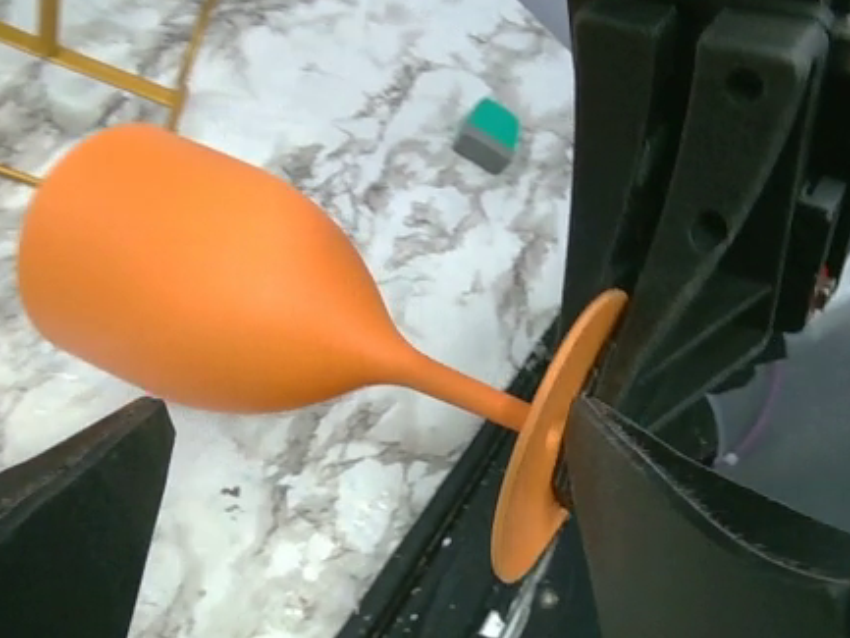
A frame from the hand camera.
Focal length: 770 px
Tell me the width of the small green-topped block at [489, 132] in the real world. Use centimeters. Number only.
4.7
